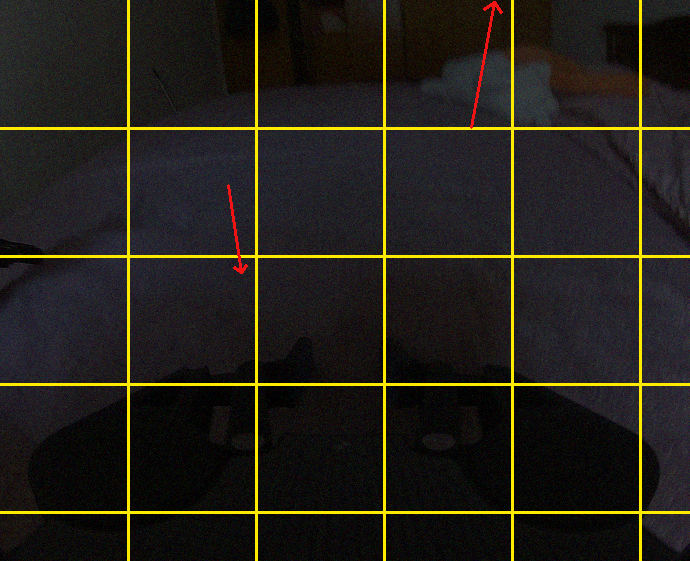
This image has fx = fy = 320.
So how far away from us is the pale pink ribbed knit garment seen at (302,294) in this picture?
0.228 m
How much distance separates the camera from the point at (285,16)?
2.263 m
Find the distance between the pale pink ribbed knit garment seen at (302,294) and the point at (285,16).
3.231 m
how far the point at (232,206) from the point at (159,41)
2.835 m
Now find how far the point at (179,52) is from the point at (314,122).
2.673 m
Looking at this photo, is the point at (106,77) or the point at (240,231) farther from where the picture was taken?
the point at (106,77)
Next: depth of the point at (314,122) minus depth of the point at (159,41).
-1.203 m
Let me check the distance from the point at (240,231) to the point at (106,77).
2.458 m
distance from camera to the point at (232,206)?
0.367 m
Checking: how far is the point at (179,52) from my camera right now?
2.117 m
